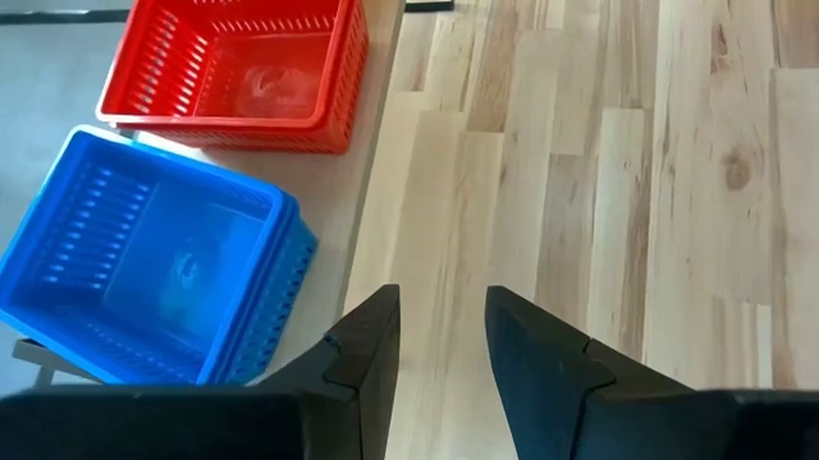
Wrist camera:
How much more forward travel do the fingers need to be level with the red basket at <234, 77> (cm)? Depth-wise, along the approach, the red basket at <234, 77> lies in front of the fingers by 23.5 cm.
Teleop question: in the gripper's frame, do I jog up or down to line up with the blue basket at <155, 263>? To aim directly at the blue basket at <155, 263>, the end effector must shift, in its own frame, down.
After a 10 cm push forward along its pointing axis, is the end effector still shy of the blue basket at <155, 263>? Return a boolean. True
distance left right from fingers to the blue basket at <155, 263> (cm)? The left/right gap between the gripper fingers and the blue basket at <155, 263> measures 18.4 cm to the left.
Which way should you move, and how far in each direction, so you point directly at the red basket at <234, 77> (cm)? The end effector points straight at the red basket at <234, 77> after shifting 14.5 cm to the left and 6.0 cm up.
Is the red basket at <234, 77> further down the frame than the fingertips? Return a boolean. False.
